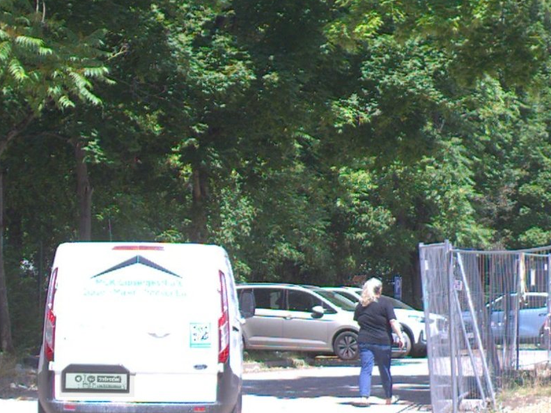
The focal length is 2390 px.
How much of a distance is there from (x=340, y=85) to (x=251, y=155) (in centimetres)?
204

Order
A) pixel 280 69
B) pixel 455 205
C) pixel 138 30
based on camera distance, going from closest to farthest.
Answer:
pixel 138 30 < pixel 280 69 < pixel 455 205

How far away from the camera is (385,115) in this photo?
137ft

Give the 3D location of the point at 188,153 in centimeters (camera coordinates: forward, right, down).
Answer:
(4301, -156, -95)

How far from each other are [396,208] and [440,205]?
7.06m

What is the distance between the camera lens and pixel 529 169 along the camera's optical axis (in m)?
66.1

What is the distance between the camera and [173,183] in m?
42.0

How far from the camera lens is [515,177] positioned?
217 ft

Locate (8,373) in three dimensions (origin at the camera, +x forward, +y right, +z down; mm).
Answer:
(32683, -3637, 2267)

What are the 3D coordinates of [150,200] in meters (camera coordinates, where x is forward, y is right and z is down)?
(50.40, -2.64, -0.11)

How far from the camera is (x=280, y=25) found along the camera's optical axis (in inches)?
1787

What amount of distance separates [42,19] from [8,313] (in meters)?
7.81

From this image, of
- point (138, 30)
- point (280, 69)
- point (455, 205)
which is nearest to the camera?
point (138, 30)

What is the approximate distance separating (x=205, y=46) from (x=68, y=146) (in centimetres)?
340

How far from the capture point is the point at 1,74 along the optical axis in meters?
34.9

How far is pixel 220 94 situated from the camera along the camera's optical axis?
39404 mm

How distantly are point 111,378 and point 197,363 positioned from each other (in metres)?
0.82

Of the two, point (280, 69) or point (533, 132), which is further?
point (533, 132)

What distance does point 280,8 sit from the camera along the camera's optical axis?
40.5 m

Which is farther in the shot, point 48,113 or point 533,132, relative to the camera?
point 533,132

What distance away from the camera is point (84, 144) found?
133 ft

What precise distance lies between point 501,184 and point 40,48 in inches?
1523
